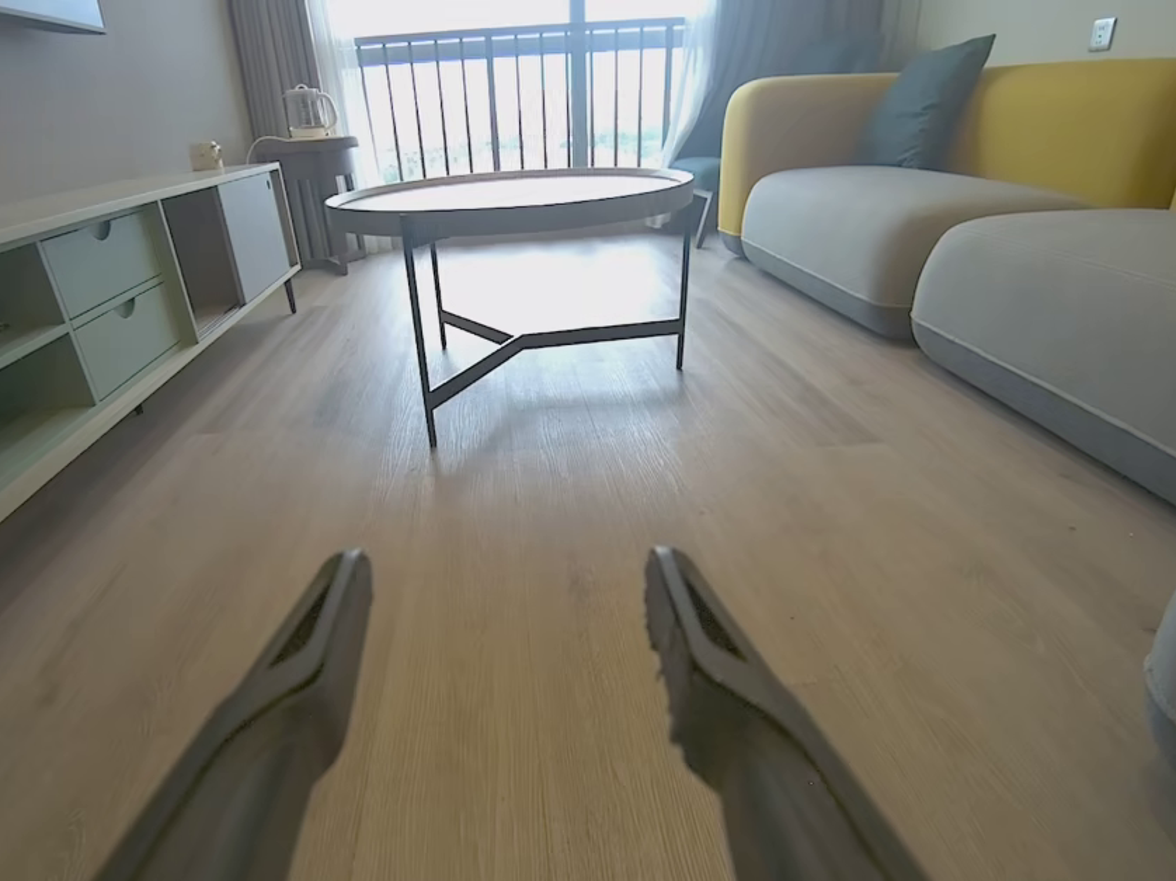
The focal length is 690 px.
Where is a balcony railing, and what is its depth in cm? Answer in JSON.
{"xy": [538, 96], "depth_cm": 332.9}
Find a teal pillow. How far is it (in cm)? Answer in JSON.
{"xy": [911, 124], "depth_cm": 224.2}
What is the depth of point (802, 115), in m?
2.495
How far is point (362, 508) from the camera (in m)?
1.253
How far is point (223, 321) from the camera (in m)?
1.819
